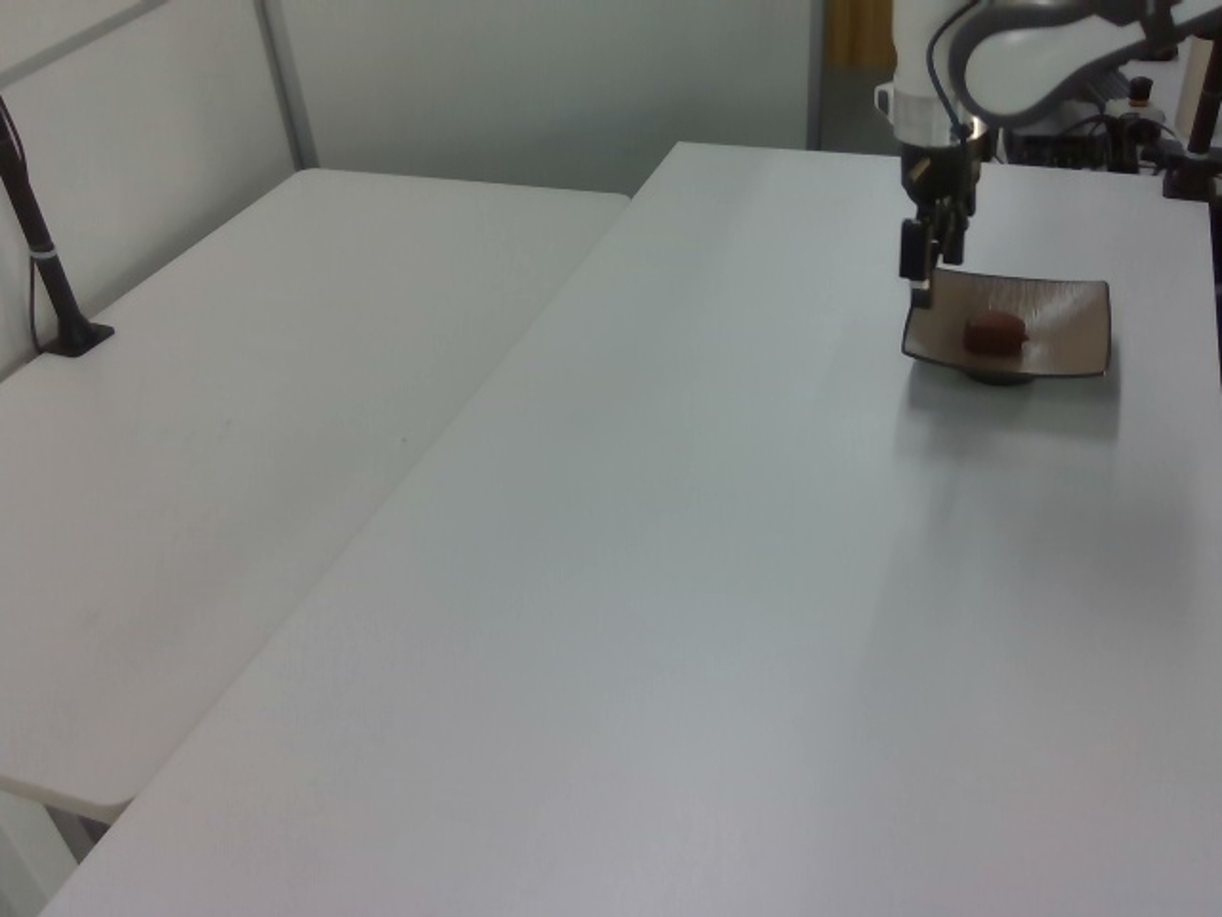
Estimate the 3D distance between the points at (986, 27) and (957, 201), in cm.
25.4
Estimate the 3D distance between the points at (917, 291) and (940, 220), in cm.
7.3
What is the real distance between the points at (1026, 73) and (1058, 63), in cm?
2.4
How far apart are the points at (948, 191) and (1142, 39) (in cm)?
25.4
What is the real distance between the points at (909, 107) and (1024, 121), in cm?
14.3
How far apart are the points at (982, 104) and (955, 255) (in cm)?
30.3
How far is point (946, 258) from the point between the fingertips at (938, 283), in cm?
4.4
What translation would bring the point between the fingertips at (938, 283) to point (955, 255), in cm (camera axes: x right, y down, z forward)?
2.4, -3.3, 1.9
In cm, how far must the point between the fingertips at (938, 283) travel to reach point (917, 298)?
5.6
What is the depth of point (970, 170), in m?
1.109
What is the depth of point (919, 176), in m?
1.116
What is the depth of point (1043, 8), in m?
0.910
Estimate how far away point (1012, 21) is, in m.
0.913
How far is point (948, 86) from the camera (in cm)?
104.7
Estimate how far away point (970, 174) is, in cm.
111.2
